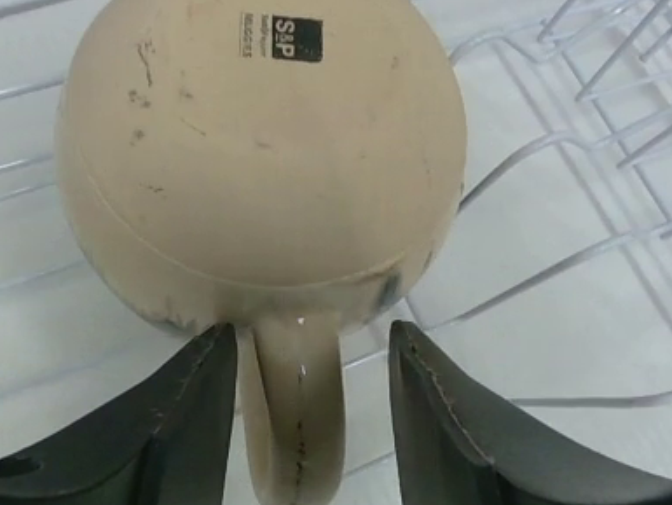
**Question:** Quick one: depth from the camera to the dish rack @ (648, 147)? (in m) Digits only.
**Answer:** 0.282

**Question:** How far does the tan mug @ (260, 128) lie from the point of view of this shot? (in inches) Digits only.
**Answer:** 5.0

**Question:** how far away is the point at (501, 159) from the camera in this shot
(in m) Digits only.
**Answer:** 0.276

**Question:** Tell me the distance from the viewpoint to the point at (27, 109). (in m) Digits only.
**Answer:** 0.246

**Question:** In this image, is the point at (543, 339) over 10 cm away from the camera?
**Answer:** Yes

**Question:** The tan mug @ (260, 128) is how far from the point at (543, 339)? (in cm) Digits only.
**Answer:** 15.8

